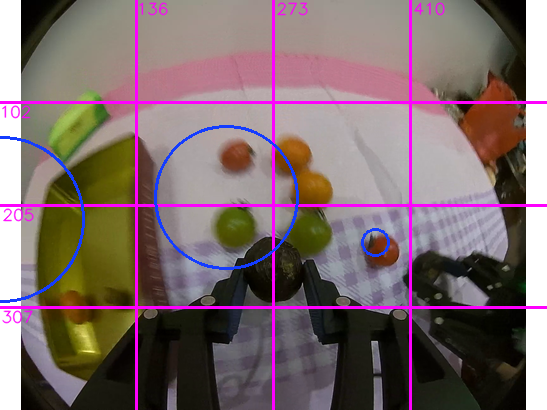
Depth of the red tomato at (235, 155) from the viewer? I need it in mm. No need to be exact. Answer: around 182 mm
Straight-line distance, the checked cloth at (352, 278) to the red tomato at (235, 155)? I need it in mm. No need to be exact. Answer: around 163 mm
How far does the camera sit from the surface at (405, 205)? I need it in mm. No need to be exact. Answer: around 200 mm
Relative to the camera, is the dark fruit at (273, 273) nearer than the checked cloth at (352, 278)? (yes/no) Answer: yes
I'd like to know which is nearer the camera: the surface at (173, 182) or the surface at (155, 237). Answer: the surface at (155, 237)
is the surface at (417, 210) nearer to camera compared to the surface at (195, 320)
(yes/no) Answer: no
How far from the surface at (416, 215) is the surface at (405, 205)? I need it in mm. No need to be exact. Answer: around 20 mm
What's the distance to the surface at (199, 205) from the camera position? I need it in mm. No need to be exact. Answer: around 182 mm
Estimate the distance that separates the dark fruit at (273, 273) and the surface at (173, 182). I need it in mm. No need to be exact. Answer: around 155 mm
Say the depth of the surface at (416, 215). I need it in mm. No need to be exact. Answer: around 187 mm
